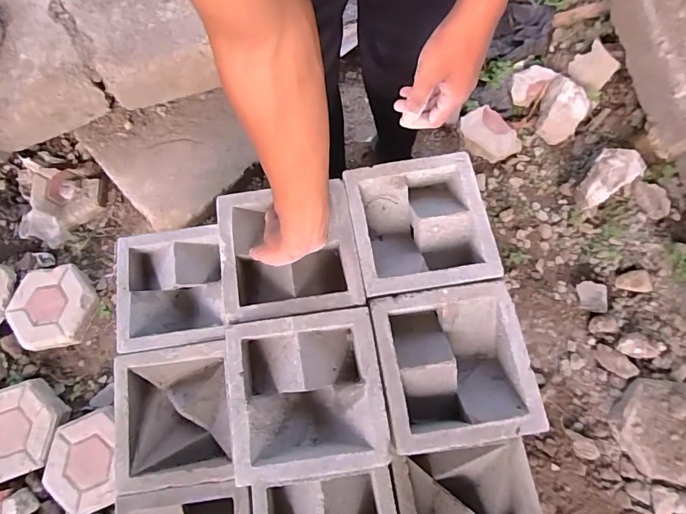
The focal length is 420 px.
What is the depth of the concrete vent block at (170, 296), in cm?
73.7
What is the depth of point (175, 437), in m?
0.63
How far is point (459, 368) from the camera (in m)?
0.56
